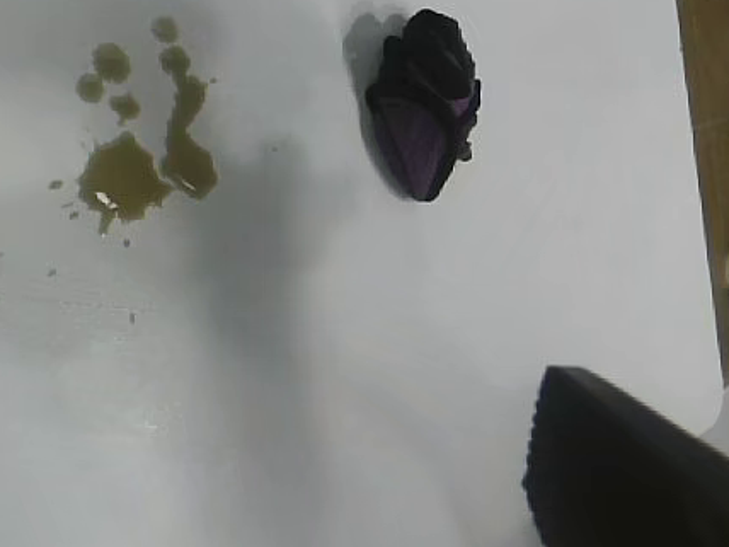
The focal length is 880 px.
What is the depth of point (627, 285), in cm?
54.9
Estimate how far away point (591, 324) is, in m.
0.528
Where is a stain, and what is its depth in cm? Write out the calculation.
Location: (121, 186)
Endpoints: (97, 149), (140, 217)
Size in the image = sqrt((140 - 97)^2 + (217 - 149)^2) = 80 px
Actual size: about 3.2 cm
Distance = focal length * actual size / size in the image = 880 * 3.2 / 80 = 35.2 cm
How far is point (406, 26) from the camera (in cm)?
40.7
